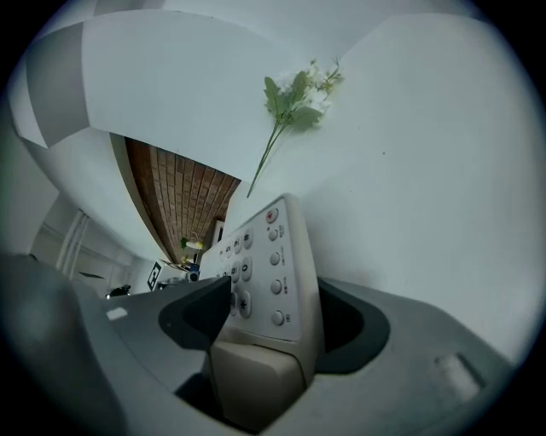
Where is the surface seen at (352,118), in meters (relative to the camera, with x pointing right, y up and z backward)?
(0.104, 0.124, -0.131)

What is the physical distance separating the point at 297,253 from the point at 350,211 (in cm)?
7.5

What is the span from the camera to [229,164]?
39.5cm

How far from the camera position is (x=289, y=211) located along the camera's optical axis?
0.313 feet

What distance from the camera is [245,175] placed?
1.428 ft

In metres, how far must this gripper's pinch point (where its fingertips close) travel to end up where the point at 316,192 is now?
0.118

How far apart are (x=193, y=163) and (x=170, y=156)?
133 mm

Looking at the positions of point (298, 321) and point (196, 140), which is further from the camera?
point (196, 140)

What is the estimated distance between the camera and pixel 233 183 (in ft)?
2.376

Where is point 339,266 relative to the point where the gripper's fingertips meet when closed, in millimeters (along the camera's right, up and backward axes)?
(70, 2, -3)

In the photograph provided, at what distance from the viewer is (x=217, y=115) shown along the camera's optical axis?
25.7cm

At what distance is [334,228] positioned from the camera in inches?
5.02

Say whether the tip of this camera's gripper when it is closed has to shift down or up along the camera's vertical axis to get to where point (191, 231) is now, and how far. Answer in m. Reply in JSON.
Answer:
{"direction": "down", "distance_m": 0.132}

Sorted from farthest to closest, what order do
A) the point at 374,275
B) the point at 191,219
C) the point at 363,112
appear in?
the point at 191,219
the point at 363,112
the point at 374,275

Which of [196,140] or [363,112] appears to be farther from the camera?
[196,140]

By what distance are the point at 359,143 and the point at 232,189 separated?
738 mm

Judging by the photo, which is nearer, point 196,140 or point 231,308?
point 231,308

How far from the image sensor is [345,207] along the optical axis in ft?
0.402

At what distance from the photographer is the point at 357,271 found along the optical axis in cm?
9.3

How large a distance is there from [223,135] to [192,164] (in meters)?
0.413

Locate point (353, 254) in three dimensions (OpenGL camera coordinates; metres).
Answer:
(0.071, -0.037, -0.101)

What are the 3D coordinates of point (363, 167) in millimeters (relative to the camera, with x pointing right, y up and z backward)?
(91, 46, -111)

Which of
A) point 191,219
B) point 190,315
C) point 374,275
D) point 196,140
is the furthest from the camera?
point 191,219

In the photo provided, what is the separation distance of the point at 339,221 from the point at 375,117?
12.8cm

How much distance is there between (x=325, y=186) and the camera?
154mm

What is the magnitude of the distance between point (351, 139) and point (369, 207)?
9.1 centimetres

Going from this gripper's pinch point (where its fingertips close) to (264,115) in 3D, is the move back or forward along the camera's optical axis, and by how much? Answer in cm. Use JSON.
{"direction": "forward", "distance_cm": 16.0}
